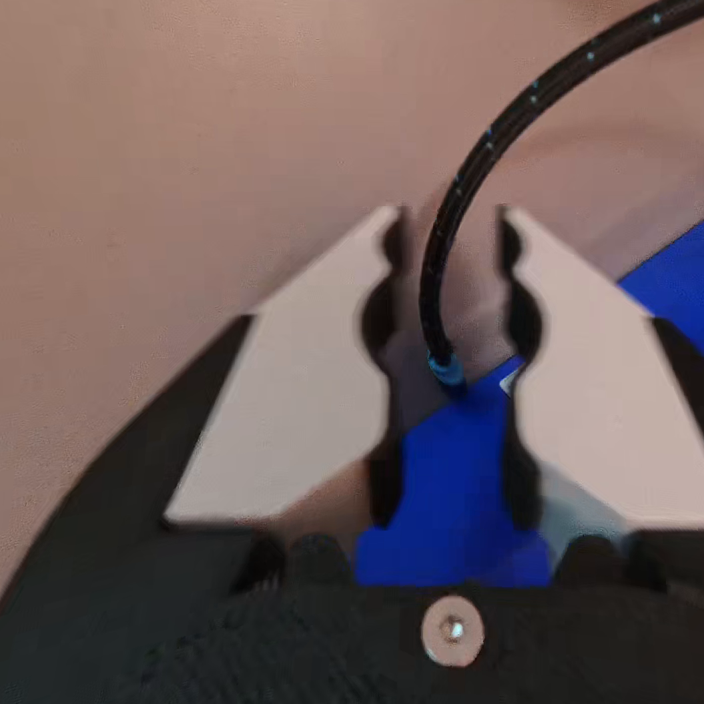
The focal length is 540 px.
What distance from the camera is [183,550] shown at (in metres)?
0.069

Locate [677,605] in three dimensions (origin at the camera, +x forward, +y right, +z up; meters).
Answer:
(0.052, 0.032, -0.024)

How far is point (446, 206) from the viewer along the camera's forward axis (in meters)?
0.132

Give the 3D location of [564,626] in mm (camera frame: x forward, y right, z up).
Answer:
(53, 21, -25)

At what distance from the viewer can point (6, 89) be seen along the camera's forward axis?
0.188 m

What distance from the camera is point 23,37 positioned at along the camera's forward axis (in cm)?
18.2

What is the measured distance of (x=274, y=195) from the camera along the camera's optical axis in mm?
207

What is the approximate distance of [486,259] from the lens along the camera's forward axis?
0.222 m

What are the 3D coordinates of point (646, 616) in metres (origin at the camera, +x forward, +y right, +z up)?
(0.052, 0.029, -0.024)

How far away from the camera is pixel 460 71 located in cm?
19.0

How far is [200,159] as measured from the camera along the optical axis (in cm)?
20.0

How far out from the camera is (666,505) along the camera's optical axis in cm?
6.3
